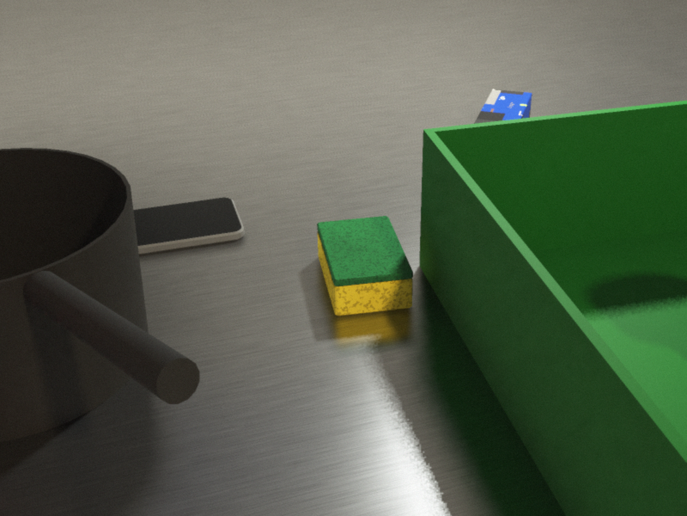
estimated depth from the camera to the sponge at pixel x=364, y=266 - 686mm
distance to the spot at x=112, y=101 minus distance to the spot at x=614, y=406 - 644mm
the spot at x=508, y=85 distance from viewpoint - 1102mm
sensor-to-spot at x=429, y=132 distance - 681mm
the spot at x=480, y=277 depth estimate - 603mm
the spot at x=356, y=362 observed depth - 638mm
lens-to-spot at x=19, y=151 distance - 681mm
